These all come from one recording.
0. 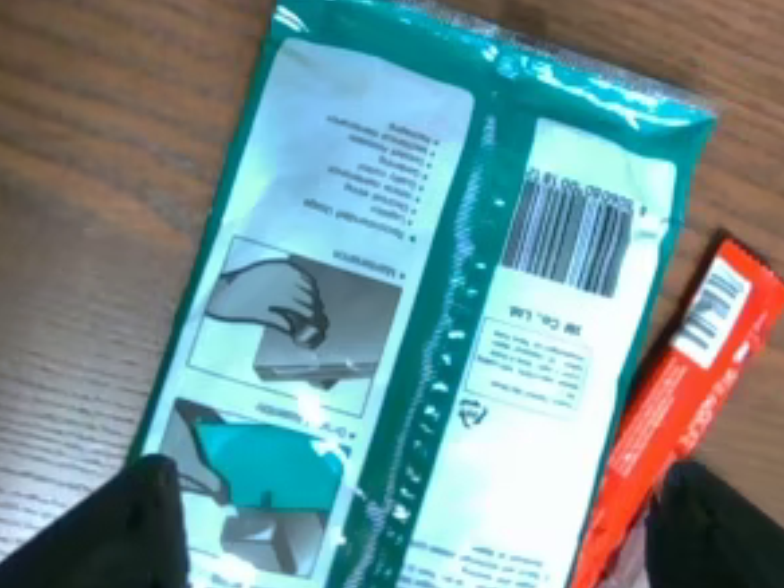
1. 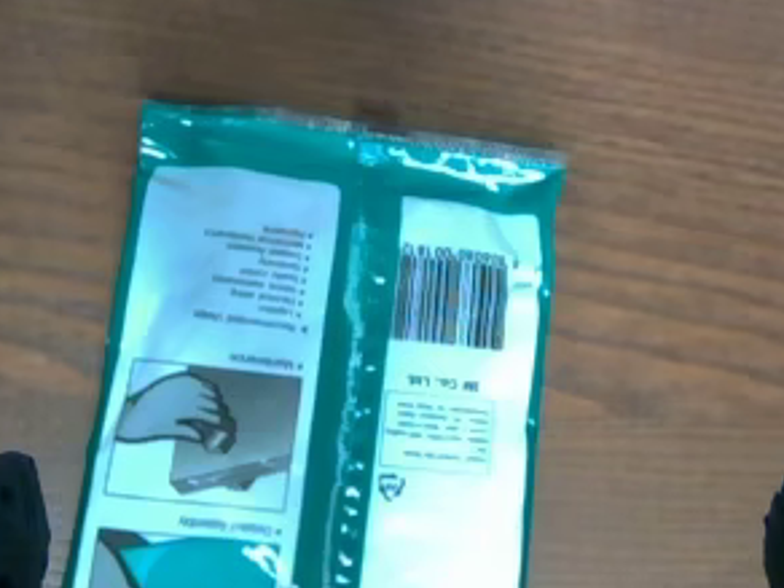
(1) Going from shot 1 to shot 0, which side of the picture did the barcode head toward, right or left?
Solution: right
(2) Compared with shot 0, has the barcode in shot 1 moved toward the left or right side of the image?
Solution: left
